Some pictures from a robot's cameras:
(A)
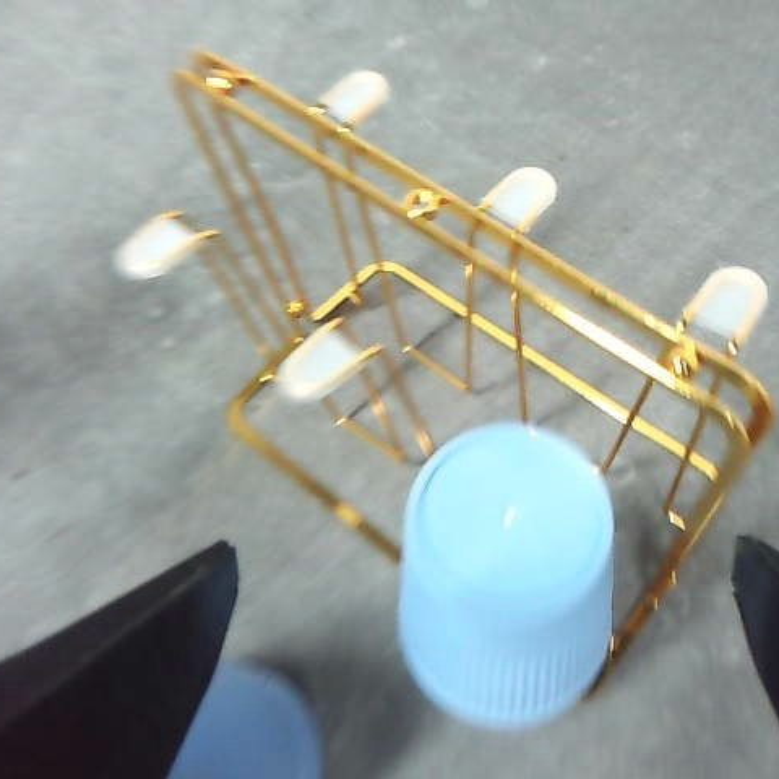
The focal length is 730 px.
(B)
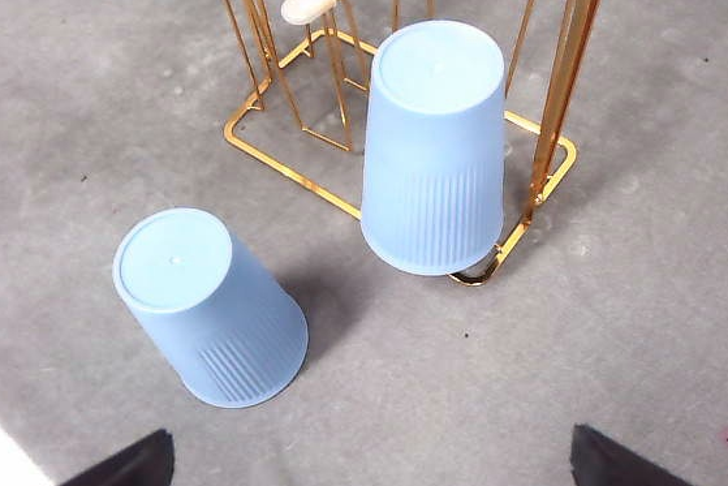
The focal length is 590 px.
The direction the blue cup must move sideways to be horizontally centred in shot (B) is right.
